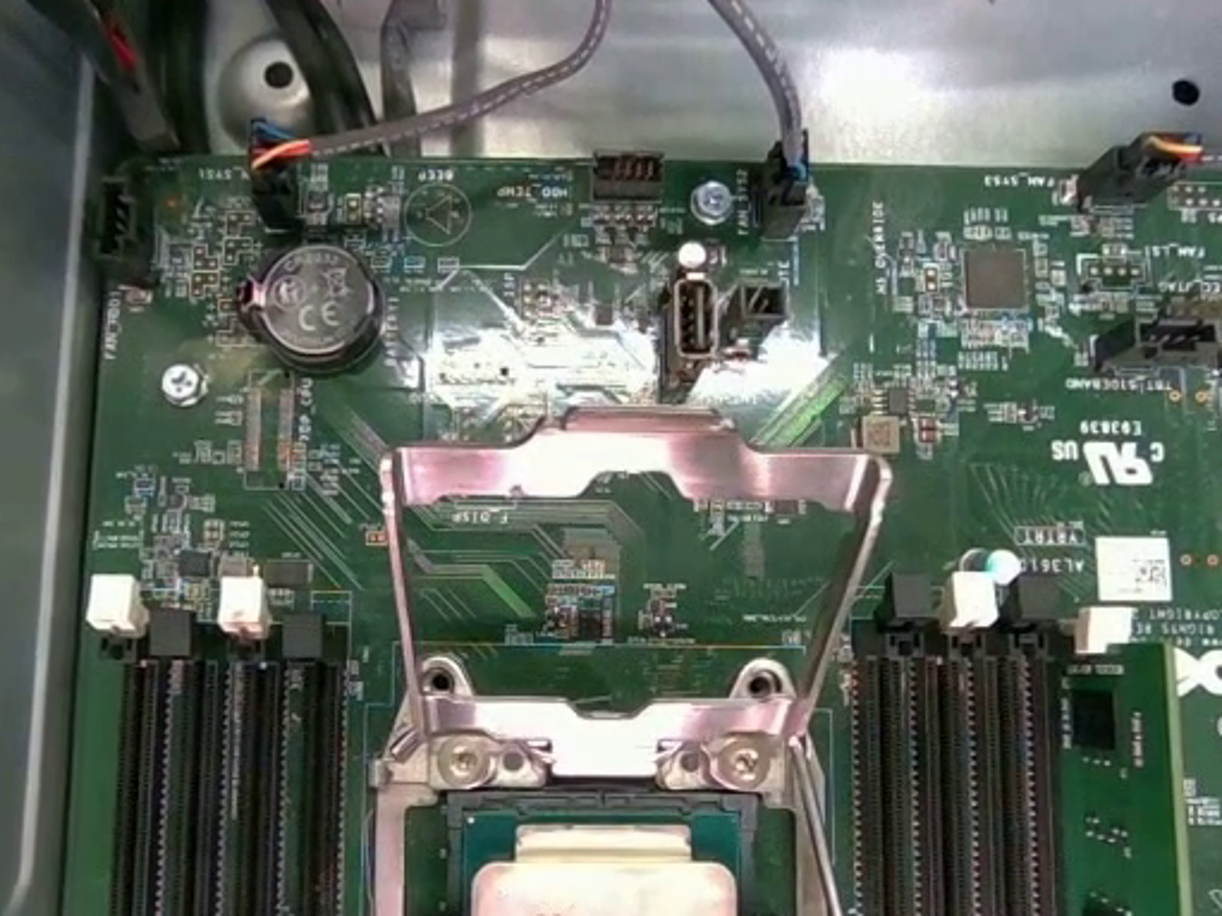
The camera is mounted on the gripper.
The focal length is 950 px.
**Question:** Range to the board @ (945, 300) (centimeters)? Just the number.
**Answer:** 17.2

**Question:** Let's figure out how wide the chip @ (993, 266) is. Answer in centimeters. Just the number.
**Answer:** 1.1

